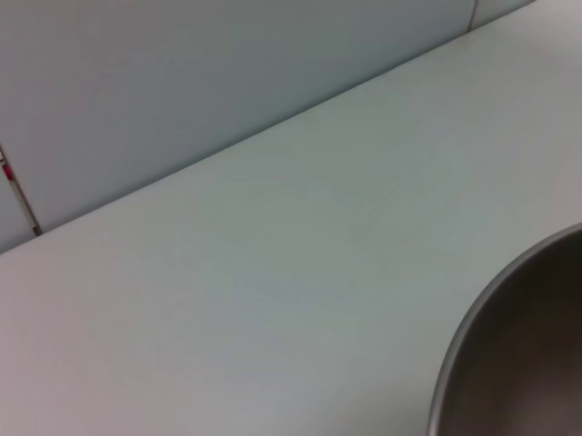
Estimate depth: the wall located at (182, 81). About 0.330 meters from the camera.
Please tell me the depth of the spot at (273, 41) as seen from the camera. Approximately 0.354 meters.
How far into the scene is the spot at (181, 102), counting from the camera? About 0.341 meters from the camera.
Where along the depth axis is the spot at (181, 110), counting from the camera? It's roughly 0.344 meters from the lens.
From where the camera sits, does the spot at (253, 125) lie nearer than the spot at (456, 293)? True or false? false
